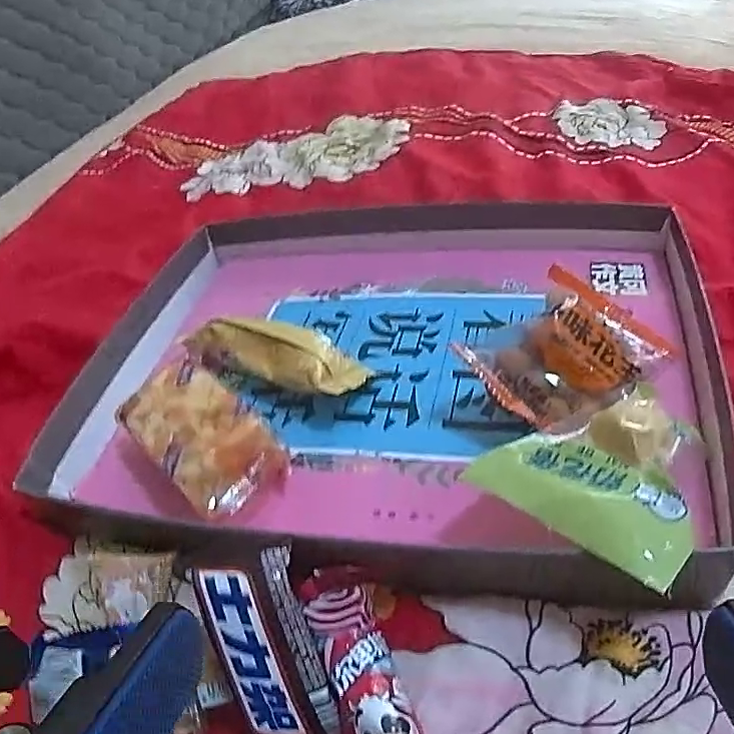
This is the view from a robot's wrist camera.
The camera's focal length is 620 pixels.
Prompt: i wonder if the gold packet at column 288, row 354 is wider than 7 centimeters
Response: No

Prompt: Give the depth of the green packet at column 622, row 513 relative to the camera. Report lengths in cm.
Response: It's about 18.4 centimeters away.

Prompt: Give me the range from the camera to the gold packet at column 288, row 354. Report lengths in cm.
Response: About 27.3 centimeters.

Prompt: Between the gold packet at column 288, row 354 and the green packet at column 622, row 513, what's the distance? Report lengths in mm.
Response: 167 millimeters

